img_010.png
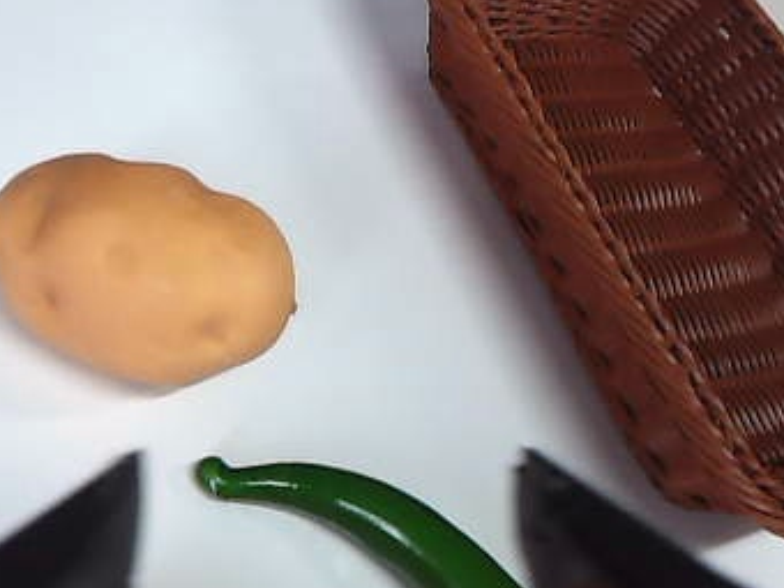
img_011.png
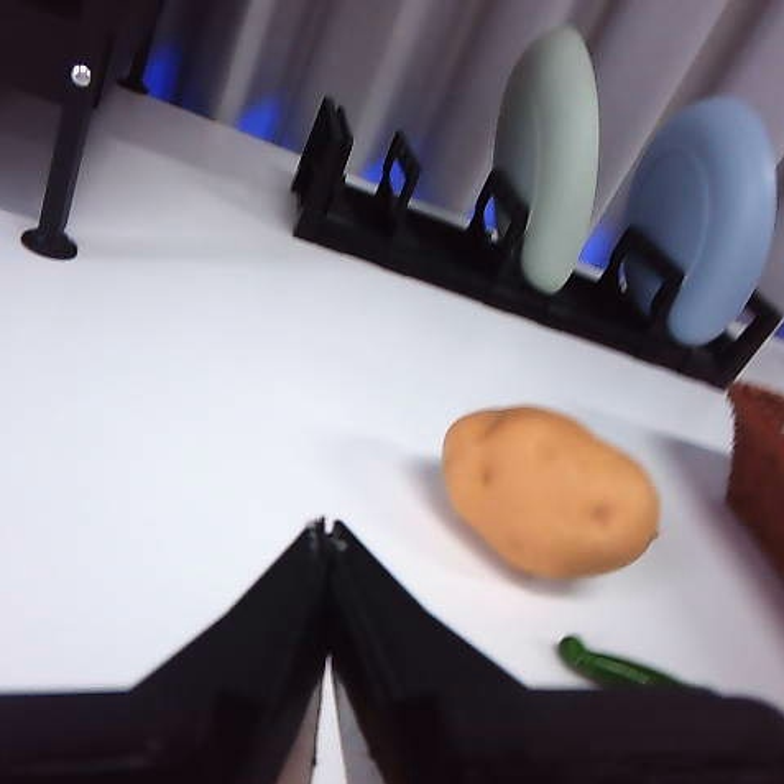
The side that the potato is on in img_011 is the right.
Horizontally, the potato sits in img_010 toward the left.
